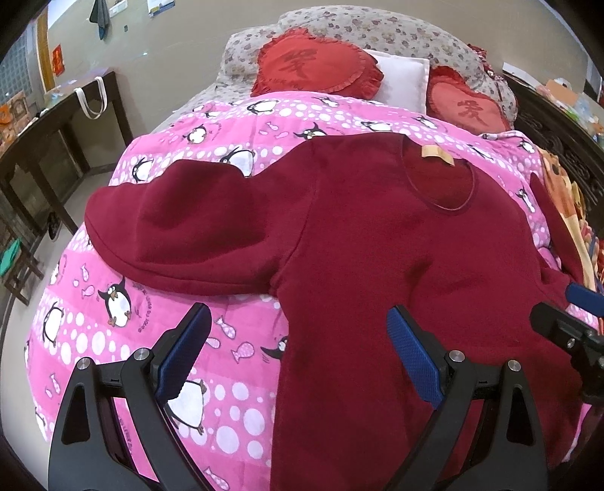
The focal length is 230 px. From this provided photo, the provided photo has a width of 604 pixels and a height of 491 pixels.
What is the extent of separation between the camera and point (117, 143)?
1.27 m

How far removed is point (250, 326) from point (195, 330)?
0.339 feet

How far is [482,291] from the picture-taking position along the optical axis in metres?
0.18

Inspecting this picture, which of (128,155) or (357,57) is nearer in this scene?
(128,155)

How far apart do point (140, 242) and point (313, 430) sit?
223 millimetres

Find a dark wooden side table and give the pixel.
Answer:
[45, 187]

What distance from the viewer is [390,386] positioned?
14.2 cm

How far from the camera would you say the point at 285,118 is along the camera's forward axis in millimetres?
313

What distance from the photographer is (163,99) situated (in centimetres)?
107.8

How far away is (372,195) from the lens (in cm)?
24.5

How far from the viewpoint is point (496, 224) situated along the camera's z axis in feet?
0.69

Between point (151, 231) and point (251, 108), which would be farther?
point (251, 108)

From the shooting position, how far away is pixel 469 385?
5.0 centimetres

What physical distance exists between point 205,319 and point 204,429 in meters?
0.12

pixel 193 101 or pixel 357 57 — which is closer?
pixel 357 57

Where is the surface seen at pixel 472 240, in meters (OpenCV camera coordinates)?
(0.196, -0.008, 0.210)

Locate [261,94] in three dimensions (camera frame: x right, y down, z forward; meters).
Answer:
(-0.125, -0.501, 0.640)

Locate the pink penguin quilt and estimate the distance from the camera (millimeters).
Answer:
(125, 340), 163 millimeters

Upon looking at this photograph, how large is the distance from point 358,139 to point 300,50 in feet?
1.88
